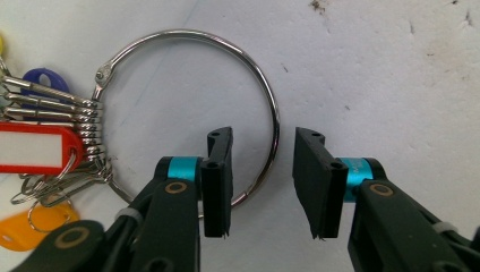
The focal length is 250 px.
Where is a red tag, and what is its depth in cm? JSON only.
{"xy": [39, 147], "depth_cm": 10.3}
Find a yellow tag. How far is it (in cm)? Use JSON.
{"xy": [20, 238], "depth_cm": 12.7}
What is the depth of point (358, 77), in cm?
10.2
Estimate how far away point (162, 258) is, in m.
0.047
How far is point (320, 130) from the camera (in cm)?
10.9
